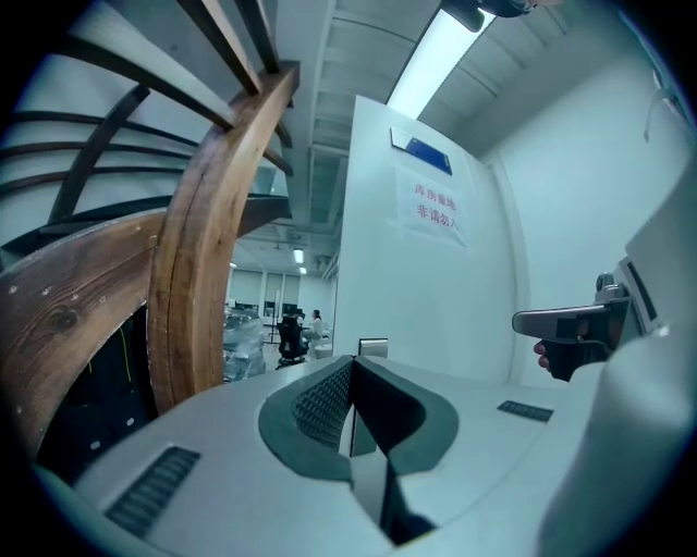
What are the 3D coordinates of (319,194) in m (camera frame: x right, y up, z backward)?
(-0.386, 1.041, -1.912)

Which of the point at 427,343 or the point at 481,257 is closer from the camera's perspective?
the point at 427,343

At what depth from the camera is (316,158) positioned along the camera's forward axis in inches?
54.11

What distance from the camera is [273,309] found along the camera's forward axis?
3.31 metres

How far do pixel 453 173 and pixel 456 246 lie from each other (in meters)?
0.33

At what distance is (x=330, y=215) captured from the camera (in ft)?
7.45

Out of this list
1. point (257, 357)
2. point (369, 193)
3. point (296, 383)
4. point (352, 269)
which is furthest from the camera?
point (257, 357)

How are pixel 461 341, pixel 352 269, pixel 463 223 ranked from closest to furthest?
pixel 352 269 → pixel 461 341 → pixel 463 223

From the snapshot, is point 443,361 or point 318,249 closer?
point 443,361

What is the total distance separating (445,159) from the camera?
52.6 cm

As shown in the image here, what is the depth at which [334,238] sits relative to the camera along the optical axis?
2.79m

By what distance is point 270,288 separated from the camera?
3.33 meters

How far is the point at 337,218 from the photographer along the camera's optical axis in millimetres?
2276

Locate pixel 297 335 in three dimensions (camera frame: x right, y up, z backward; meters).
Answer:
(-0.994, -1.107, -2.929)

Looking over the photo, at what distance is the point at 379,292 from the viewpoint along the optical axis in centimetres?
36.8

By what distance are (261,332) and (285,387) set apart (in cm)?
115.0

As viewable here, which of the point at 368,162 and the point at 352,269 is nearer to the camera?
the point at 352,269

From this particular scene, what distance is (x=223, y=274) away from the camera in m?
0.38

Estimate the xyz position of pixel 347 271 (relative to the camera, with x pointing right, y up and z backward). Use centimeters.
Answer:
(-0.6, 1.2, -35.3)

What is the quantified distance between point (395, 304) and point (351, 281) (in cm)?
12.2

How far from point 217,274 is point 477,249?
0.81 meters

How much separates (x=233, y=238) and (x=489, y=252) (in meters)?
0.89

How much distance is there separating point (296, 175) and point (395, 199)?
4.351 feet
